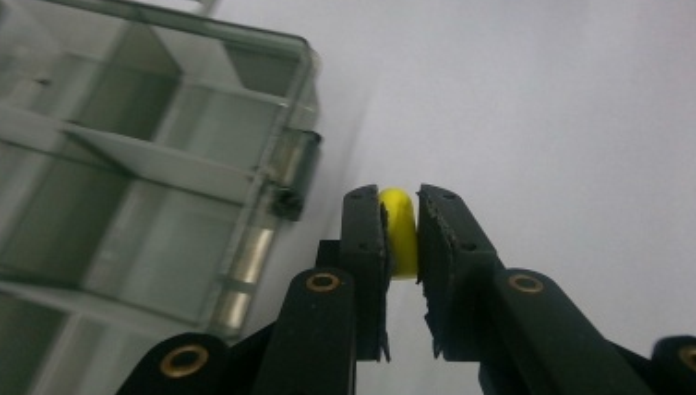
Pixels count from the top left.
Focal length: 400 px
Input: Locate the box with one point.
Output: [111, 183]
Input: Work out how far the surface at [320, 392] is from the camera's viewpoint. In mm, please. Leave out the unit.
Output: 48
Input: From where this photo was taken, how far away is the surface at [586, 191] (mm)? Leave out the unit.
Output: 157
